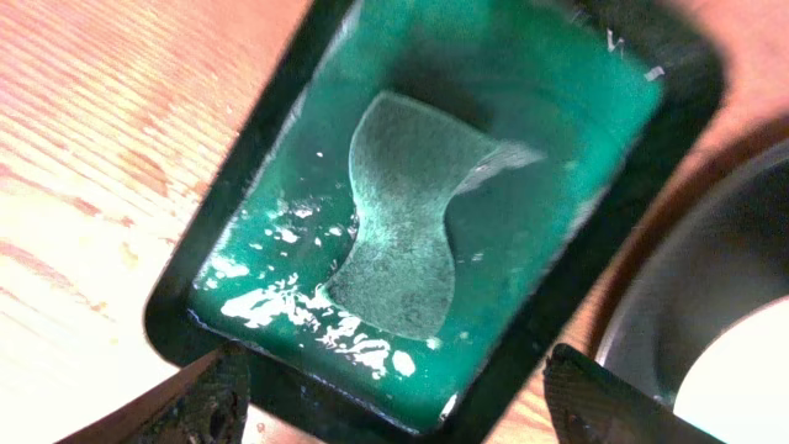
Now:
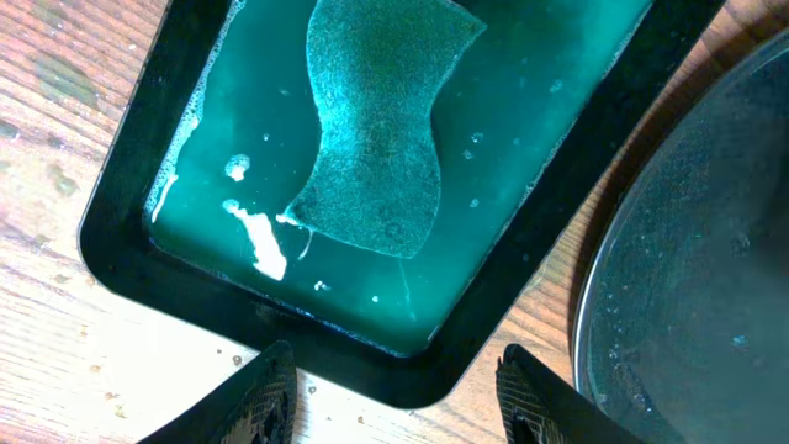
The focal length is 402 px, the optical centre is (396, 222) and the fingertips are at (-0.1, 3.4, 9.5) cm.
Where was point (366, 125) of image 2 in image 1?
[393, 224]
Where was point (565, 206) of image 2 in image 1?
[571, 297]
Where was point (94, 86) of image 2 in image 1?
[166, 179]
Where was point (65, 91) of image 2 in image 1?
[143, 182]
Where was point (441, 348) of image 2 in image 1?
[455, 426]
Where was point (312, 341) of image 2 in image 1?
[332, 411]
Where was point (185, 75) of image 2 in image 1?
[244, 176]
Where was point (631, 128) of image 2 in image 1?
[631, 230]
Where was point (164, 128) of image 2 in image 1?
[221, 217]
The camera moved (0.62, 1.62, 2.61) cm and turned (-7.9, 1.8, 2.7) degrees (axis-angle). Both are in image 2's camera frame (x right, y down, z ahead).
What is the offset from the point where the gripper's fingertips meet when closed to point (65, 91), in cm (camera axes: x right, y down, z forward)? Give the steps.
Match in image 1: (143, 182)
Lens distortion: small
With the camera's turn undone = (143, 182) rotated by (7.9, -1.8, -2.7) degrees = (116, 136)
Shift in x = 116 - 65 = 51 px
Pixels from centre = 116 - 396 = -280 px
Depth = (focal length × move right - pixels from centre × move ahead) / shift = (402 × 0.62 - (-280) × 2.61) / 51 = (249.24 - (-730.8)) / 51 = 980.04 / 51 = 19.2 cm
Right of the camera ≈ -16.1 cm
Down from the camera ≈ -6.4 cm
From the fingertips = (right, down, depth) - fingertips = (-16.1, -6.4, 19.2) - (-0.1, 3.4, 9.5) = (-16.0, -9.8, 9.7) cm
Between the fingers? no
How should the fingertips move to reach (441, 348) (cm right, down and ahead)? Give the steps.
Match in image 1: (455, 426)
Lens distortion: small, but the shift is too small to rely on once the turn is undone
Depth ≈ 23.4 cm
Right of the camera = (x - centre x) × depth / focal length = (441 - 396) × 23.4 / 402 = 2.6 cm
Down from the camera = (y - centre y) × depth / focal length = (348 - 222) × 23.4 / 402 = 7.3 cm
From the fingertips = (right, down, depth) - fingertips = (2.6, 7.3, 23.4) - (-0.1, 3.4, 9.5) = (2.7, 3.9, 13.9) cm
Between the fingers? no
